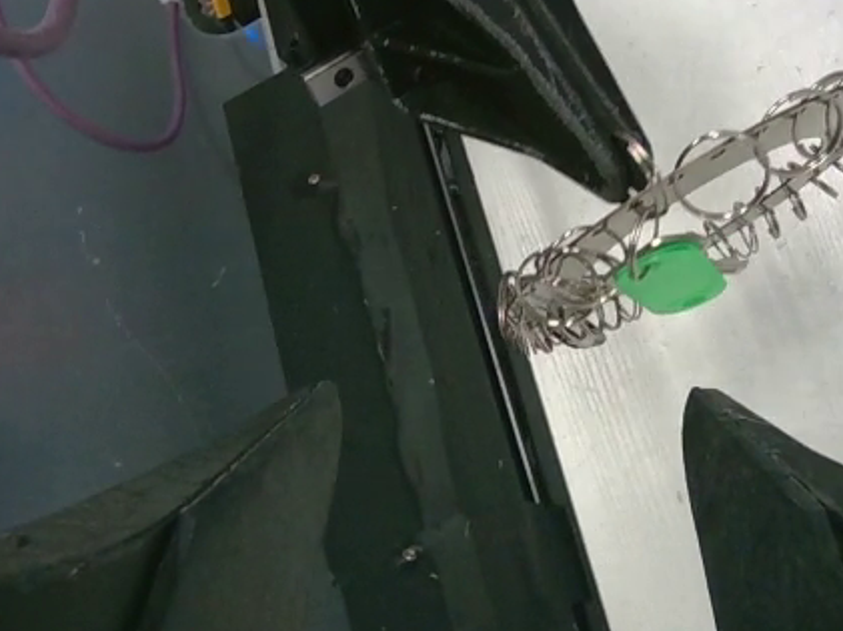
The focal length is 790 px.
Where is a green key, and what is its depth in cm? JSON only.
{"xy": [675, 277], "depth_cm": 18.0}
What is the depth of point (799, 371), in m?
0.396
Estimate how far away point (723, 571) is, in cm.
12.0
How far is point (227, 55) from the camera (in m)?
0.557
